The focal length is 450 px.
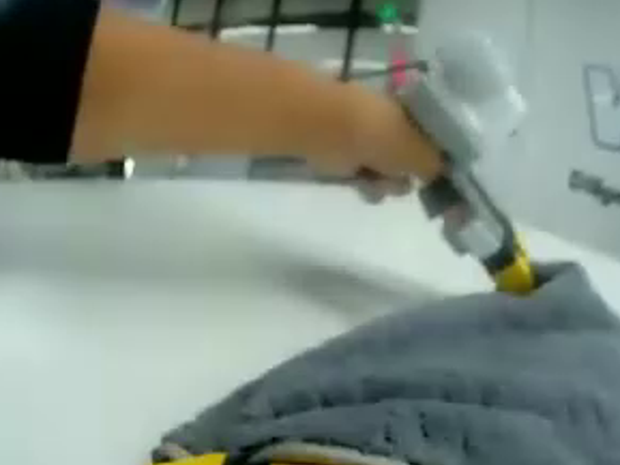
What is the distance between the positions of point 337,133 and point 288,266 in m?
0.13

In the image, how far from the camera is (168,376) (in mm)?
193

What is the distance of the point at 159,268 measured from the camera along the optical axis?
31.3 cm

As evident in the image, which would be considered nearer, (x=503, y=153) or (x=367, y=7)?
(x=503, y=153)

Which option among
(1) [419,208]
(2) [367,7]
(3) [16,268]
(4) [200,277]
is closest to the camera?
(3) [16,268]

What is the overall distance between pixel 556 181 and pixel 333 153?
2567mm

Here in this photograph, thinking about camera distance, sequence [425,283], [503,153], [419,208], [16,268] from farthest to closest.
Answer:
[503,153] → [419,208] → [425,283] → [16,268]

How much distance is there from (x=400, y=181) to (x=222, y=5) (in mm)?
5374

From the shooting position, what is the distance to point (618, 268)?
796 millimetres

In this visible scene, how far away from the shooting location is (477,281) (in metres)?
0.46

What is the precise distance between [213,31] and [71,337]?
553.3 centimetres

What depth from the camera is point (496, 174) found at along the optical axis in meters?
2.63

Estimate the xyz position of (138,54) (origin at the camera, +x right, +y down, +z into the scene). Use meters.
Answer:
(-0.089, -0.097, 0.219)

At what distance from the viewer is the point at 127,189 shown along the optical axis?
0.53 metres

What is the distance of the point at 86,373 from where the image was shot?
6.92 inches

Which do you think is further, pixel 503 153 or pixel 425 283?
pixel 503 153

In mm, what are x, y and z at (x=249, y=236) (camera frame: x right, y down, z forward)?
(-57, 4, 436)

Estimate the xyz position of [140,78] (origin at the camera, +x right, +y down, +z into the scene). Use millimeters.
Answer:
(-88, -84, 223)

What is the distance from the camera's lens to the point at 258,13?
452.7 centimetres

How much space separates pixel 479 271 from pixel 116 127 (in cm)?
42.2

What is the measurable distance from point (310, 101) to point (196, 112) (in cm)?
7.4

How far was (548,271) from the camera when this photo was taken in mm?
324

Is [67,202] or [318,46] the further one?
[318,46]
